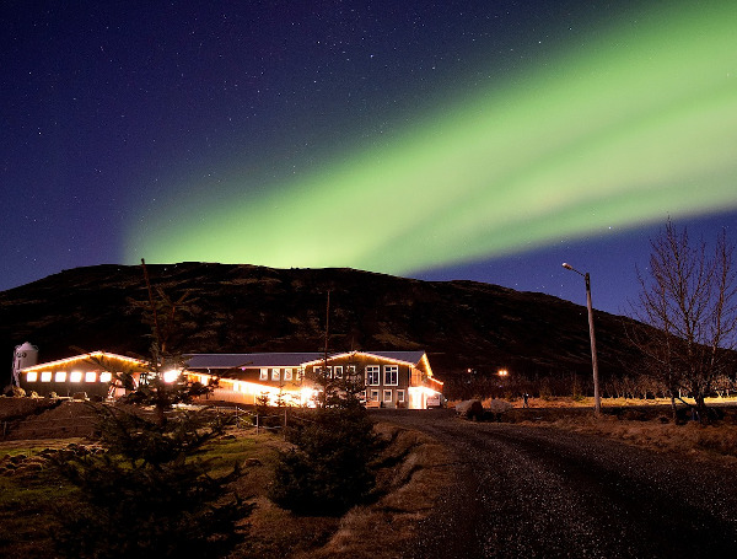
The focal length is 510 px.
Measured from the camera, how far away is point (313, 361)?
219 ft

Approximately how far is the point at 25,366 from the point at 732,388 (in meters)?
91.3

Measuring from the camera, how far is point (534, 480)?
544 inches

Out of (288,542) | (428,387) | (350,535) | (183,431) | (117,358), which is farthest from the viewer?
(428,387)

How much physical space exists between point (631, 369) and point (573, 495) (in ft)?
49.0

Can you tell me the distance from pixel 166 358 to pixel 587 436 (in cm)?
2049

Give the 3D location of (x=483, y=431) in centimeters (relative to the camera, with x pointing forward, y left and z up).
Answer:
(2769, -629, -834)

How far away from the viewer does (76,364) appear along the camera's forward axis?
62.1 metres

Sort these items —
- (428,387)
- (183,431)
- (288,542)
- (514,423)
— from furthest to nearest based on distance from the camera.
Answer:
(428,387)
(514,423)
(288,542)
(183,431)

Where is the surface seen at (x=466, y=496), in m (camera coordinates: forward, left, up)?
(12.34, -2.38, -5.31)

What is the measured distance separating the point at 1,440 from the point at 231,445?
18754 mm

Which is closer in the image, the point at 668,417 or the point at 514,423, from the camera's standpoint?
the point at 668,417

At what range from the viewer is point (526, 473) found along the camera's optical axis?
49.1ft

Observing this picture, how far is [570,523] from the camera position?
31.8 feet

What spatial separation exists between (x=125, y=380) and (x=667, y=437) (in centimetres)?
1918

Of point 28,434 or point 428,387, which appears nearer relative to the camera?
point 28,434

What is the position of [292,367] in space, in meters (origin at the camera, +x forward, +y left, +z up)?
(68.25, 10.20, -11.94)

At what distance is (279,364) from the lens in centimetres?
6888

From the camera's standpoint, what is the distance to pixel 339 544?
1010 centimetres

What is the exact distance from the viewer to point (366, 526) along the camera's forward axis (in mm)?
11031

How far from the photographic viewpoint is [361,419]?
21109 mm

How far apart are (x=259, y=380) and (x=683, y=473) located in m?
61.5

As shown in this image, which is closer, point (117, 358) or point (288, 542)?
point (288, 542)
